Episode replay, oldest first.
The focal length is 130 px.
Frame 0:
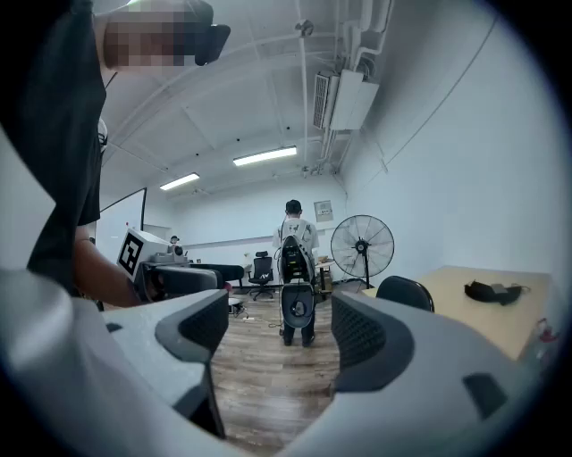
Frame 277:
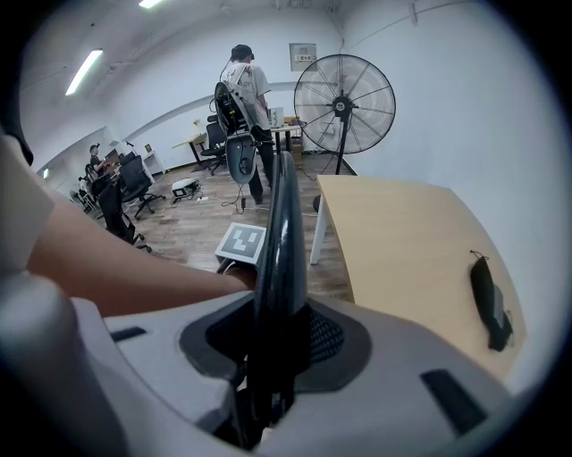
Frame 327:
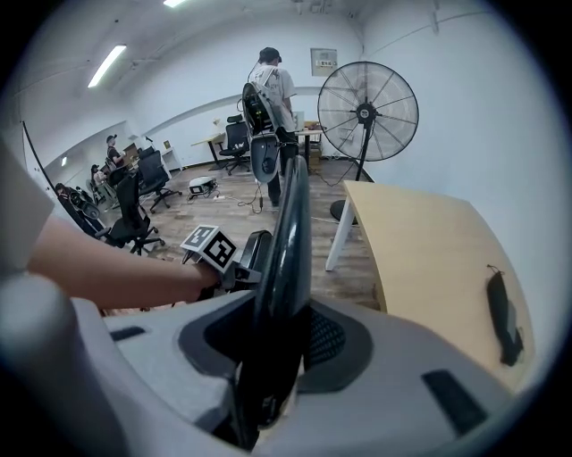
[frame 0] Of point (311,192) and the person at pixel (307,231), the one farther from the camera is point (311,192).
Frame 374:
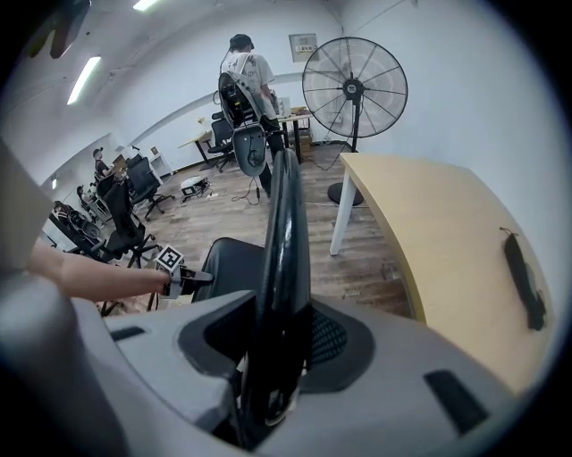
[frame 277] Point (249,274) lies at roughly 20 centimeters from the camera.
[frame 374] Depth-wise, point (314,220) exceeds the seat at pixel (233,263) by 85 centimeters.
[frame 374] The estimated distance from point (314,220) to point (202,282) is 112 centimeters.
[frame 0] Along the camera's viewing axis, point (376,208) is 218 centimeters out.
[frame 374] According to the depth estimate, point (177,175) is 320 centimeters from the camera.
